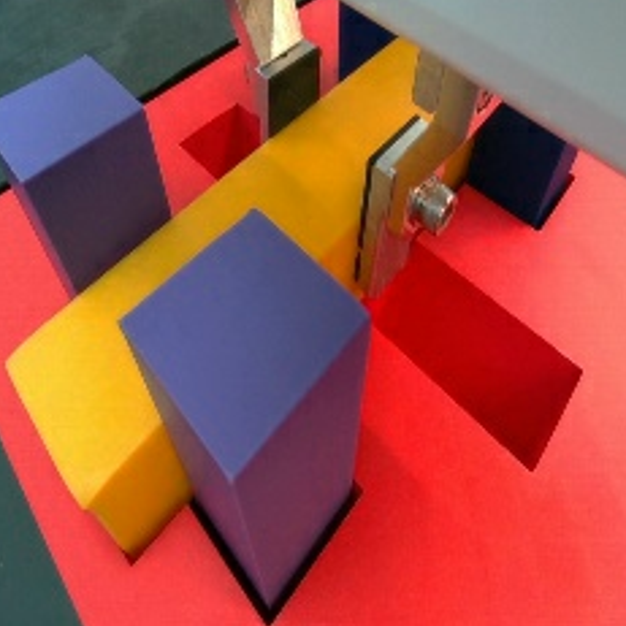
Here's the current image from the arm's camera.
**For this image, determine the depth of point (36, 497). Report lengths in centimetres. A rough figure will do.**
Roughly 11 centimetres.

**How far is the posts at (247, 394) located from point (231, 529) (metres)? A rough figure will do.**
roughly 0.03 metres

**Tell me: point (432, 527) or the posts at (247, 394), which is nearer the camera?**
The posts at (247, 394) is nearer the lens.

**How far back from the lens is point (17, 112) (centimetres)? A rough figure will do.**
Maybe 10 centimetres.

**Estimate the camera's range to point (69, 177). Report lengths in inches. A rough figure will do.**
4 inches, roughly.

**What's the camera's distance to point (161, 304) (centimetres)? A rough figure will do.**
Somewhere near 7 centimetres.

